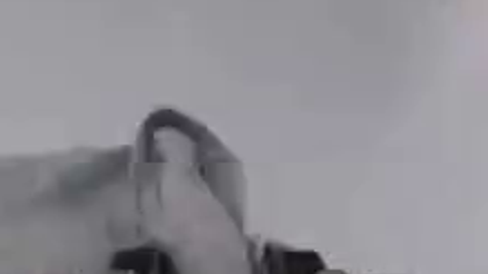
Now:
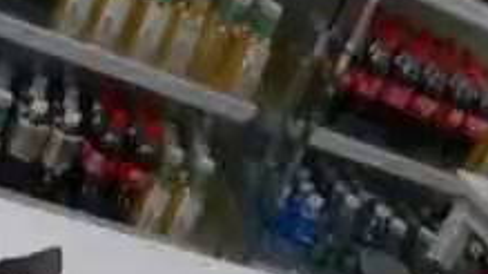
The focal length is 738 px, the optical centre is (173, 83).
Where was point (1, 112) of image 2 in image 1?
out of view
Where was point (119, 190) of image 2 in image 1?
out of view
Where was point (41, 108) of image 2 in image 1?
out of view
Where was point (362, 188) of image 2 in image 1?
out of view
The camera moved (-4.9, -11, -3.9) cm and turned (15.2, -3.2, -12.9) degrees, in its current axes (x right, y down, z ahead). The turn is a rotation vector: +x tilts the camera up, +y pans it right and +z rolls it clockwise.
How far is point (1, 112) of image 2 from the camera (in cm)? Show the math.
In image 1: out of view, so can't triangulate
Estimated depth ≈ 137.1 cm
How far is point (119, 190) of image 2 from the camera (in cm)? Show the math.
In image 1: out of view, so can't triangulate
Estimated depth ≈ 146.3 cm
